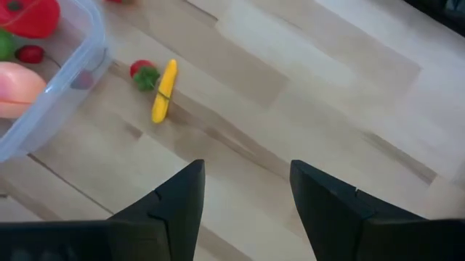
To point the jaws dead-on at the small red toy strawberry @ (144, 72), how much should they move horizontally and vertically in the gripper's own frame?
3.8 inches left, 1.1 inches up
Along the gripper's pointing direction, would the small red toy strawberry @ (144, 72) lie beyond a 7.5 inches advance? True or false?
false
